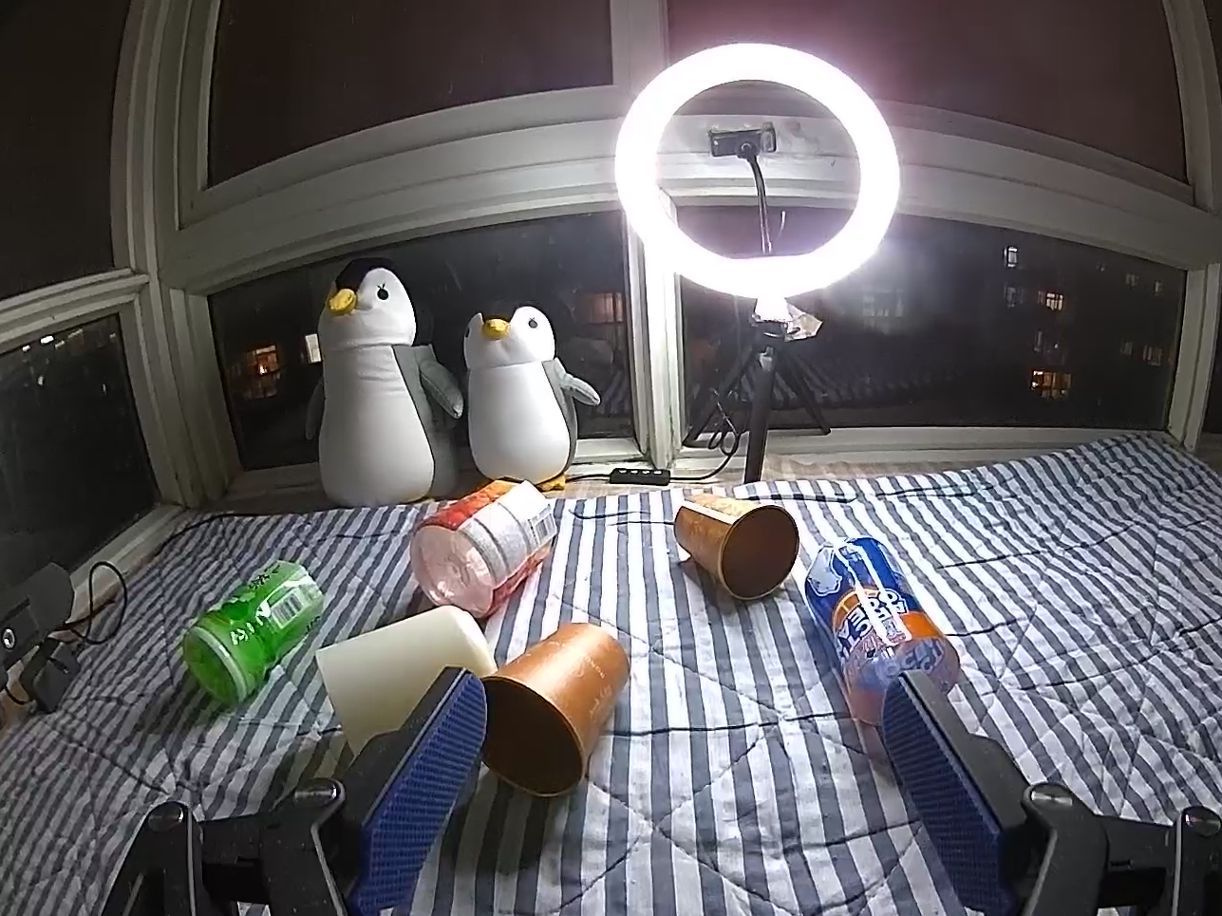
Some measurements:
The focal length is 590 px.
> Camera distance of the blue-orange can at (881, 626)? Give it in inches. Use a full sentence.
The blue-orange can at (881, 626) is at a depth of 12.0 in.
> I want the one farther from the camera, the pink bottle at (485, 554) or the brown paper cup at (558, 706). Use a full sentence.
Of the pink bottle at (485, 554) and the brown paper cup at (558, 706), the one sitting further away is the pink bottle.
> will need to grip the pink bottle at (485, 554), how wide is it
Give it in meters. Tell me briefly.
The pink bottle at (485, 554) measures 0.081 m across.
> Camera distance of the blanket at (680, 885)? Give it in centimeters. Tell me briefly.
The blanket at (680, 885) sits 23.1 cm from the camera.
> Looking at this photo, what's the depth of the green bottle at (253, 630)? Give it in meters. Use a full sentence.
The z-distance from the camera to the green bottle at (253, 630) is 0.335 m.
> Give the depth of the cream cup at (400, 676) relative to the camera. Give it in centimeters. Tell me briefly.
The cream cup at (400, 676) sits 28.3 cm from the camera.
